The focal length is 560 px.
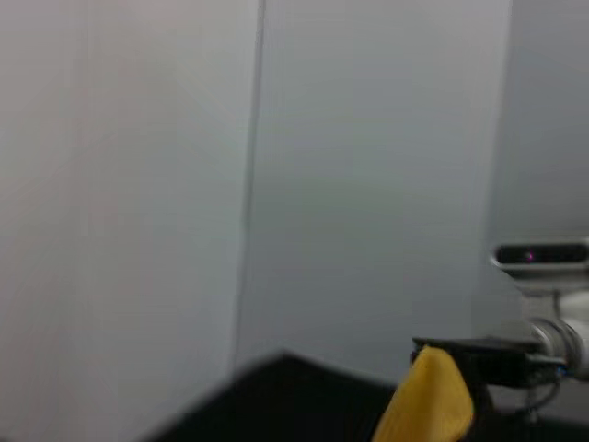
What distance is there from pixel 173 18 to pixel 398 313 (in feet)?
1.794

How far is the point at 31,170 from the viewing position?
0.544 meters

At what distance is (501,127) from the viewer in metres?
0.949

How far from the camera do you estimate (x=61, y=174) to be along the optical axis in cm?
57.6

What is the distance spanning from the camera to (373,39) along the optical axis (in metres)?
0.880

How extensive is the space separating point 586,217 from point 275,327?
0.550m

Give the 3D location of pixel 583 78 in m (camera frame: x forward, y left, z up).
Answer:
(0.937, -0.488, 0.240)

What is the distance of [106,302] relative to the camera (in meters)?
0.650

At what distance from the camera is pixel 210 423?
0.740 m

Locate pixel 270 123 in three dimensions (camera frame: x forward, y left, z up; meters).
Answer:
(0.906, 0.029, 0.161)

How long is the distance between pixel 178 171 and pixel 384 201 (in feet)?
1.090

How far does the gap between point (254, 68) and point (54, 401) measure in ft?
1.837

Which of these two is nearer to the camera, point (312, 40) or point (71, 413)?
point (71, 413)

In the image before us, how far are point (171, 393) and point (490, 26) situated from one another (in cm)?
70.9

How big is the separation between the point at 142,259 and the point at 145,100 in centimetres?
19.3

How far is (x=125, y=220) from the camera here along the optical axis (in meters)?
0.666

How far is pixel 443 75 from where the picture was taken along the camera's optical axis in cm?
86.6

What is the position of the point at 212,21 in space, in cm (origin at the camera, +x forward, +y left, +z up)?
(78.9, 10.6, 28.2)

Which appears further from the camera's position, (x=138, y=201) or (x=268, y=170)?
(x=268, y=170)

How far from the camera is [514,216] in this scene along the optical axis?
0.950 m

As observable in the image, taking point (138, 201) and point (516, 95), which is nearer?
point (138, 201)
